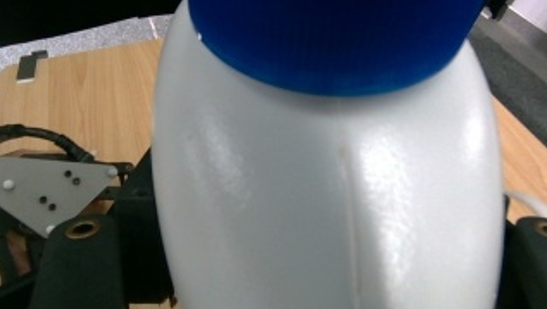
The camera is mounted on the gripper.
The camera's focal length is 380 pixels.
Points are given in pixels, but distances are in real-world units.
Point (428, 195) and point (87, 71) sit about 49.7 cm from each other.
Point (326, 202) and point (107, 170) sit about 23.1 cm from each other.
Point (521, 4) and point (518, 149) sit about 143.8 cm from each other.
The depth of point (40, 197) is 22.5 cm.
